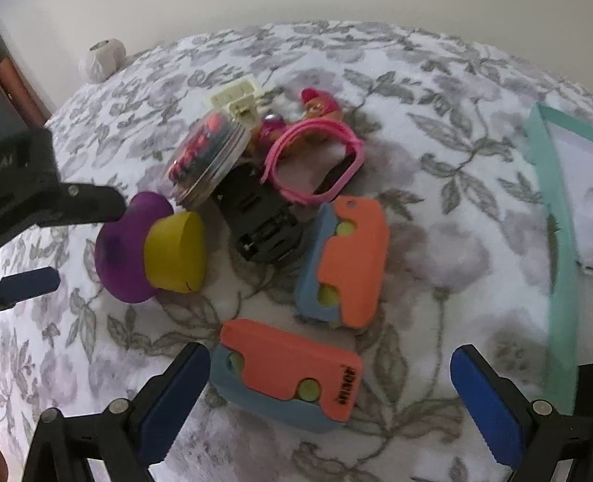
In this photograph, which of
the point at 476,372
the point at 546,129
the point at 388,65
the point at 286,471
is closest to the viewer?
the point at 476,372

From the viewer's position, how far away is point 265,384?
0.119 metres

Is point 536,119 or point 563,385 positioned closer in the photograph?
point 563,385

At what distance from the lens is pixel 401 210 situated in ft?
0.558

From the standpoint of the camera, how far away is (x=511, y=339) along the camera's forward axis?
11.8 cm

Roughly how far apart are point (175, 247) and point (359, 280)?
0.092 m

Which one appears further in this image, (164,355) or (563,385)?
(164,355)

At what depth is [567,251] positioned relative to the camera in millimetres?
108

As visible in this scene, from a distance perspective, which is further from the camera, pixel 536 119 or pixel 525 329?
pixel 536 119

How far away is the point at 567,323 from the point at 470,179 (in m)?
0.116

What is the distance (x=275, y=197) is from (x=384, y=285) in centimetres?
7.7

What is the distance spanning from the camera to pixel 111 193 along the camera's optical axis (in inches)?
4.86

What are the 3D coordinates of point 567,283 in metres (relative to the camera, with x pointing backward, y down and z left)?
(-0.103, 0.020, -0.143)

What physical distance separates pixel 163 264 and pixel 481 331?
0.169 meters

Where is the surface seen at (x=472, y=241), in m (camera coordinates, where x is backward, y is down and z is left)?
(-0.151, -0.001, -0.104)

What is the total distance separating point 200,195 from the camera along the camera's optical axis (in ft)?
0.541

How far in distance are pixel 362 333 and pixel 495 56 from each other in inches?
15.18

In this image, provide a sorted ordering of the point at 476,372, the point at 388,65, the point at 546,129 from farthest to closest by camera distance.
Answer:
1. the point at 388,65
2. the point at 546,129
3. the point at 476,372

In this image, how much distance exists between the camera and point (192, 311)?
16.4cm

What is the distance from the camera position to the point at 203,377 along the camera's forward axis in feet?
0.335

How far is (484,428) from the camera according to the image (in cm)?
6.5

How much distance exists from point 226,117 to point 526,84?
32.1 cm

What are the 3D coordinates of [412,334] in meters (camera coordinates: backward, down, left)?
(-0.134, 0.047, -0.058)
